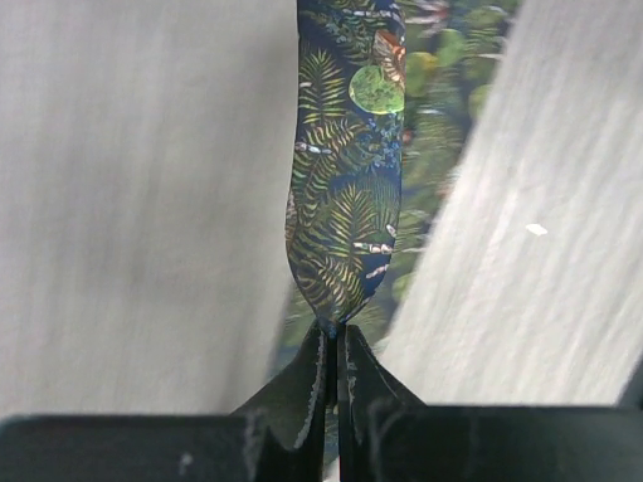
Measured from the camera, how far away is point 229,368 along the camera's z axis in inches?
9.90

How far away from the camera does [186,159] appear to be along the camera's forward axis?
0.220 metres

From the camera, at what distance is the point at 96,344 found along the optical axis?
24.1 centimetres

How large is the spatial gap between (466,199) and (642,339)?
5.54 inches

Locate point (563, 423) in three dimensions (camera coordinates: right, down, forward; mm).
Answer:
(17, 13, 33)

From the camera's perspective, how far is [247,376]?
254 mm

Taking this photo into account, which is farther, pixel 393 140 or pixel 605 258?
pixel 605 258

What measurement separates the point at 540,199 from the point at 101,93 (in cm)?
20.5

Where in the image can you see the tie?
[340,189]

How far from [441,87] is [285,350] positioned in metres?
0.146

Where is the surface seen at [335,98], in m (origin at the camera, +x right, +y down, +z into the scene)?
(0.004, -0.036, 0.127)

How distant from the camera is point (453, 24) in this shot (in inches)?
8.22

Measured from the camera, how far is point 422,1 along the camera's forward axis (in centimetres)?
20.1

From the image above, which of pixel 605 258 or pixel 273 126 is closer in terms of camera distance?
pixel 273 126

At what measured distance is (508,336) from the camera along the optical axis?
0.855 feet

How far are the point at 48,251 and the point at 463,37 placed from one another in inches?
8.08

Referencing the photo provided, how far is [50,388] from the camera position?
24.5 centimetres

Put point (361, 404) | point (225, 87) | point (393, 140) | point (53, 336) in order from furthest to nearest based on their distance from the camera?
point (53, 336) → point (225, 87) → point (393, 140) → point (361, 404)
